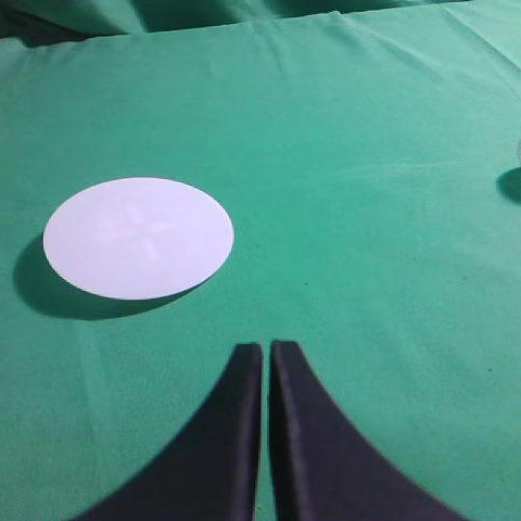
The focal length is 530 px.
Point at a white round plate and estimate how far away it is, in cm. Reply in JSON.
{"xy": [140, 238], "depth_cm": 34.0}
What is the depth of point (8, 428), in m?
0.249
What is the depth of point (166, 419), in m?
0.249
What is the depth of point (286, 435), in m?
0.081
